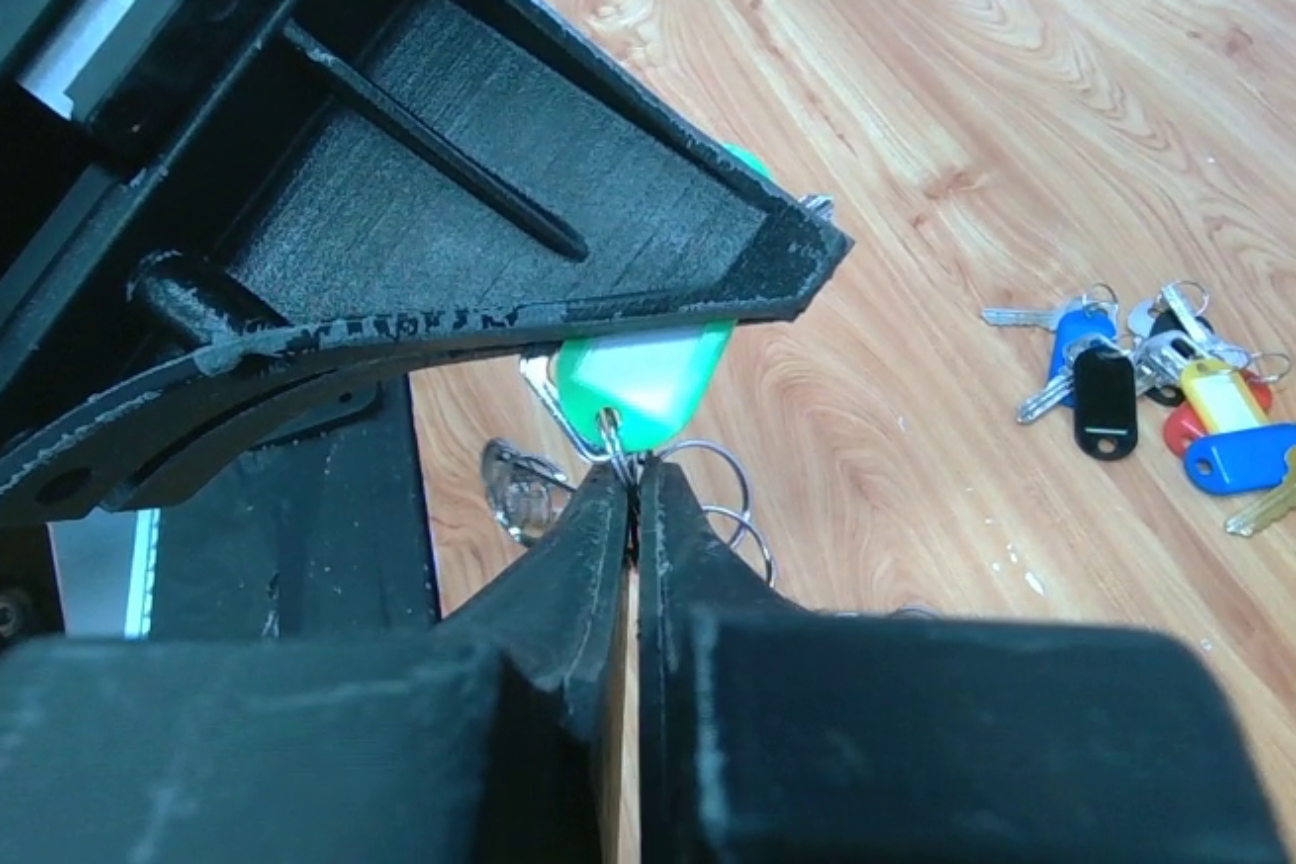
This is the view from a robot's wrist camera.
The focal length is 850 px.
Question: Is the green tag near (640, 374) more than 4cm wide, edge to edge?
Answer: No.

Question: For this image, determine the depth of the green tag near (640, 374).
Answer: 12.0cm.

